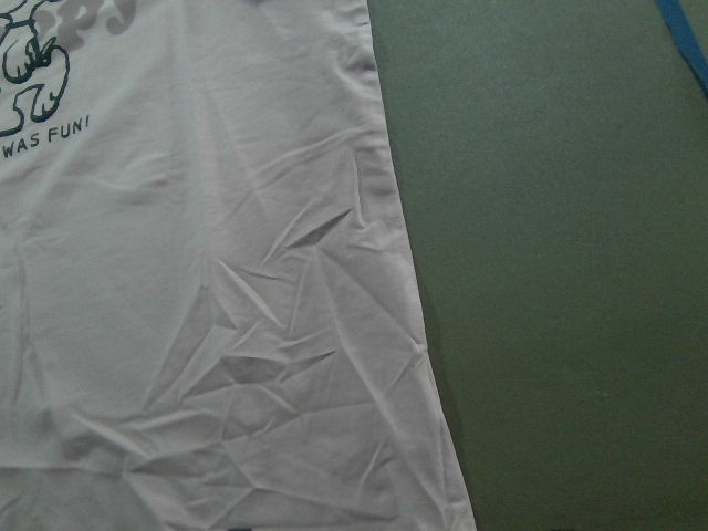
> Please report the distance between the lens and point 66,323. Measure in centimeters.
29.5 cm.
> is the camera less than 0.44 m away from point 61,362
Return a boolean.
True
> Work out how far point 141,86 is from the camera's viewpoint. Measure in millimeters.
322 mm.
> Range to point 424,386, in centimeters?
24.2 cm.
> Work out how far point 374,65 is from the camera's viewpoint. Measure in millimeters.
289 mm.
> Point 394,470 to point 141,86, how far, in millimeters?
272 mm.
